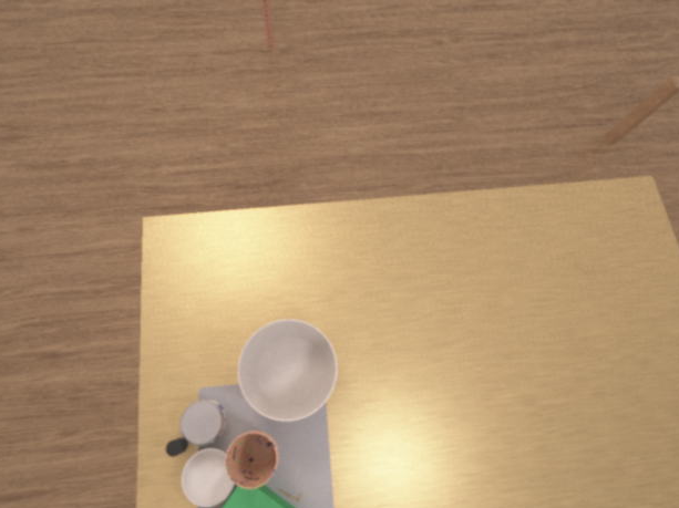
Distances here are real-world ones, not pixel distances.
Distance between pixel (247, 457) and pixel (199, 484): 10 cm
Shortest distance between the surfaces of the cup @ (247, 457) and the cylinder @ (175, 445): 10 cm
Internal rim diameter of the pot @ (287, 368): 18 cm
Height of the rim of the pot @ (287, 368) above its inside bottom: 10 cm
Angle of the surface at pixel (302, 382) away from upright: 90 deg
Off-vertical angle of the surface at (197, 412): 90 deg
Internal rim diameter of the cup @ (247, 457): 9 cm
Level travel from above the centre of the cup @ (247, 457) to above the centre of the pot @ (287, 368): 16 cm
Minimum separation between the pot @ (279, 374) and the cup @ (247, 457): 3 cm
